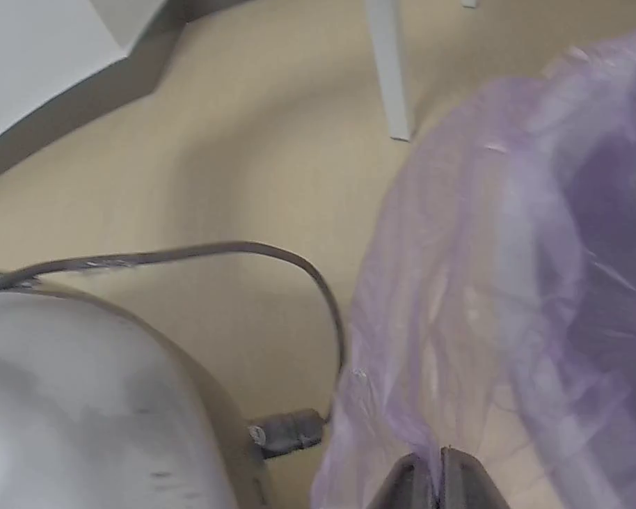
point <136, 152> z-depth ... 0.609 m.
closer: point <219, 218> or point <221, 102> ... Point <219, 218>.
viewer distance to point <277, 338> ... 0.360 m.
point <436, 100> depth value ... 0.445 m.
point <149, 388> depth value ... 0.116 m.
